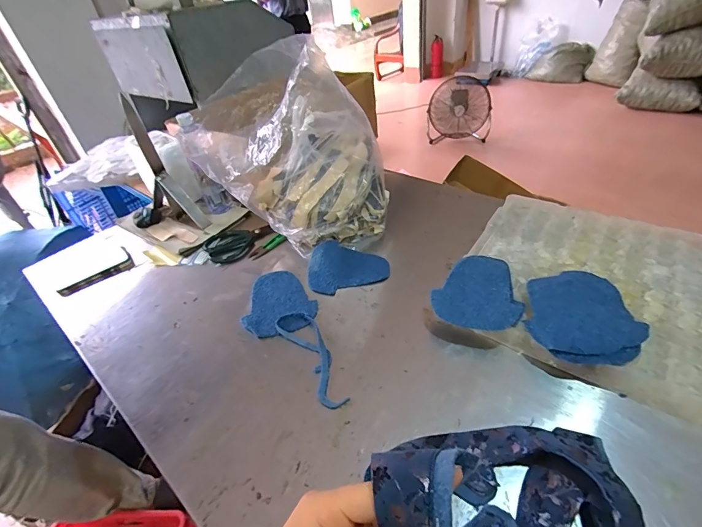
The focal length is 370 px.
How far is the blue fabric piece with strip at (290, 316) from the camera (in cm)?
59.6
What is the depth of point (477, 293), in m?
0.569
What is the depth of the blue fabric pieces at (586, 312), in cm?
52.6
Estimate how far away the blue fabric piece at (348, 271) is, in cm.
69.2
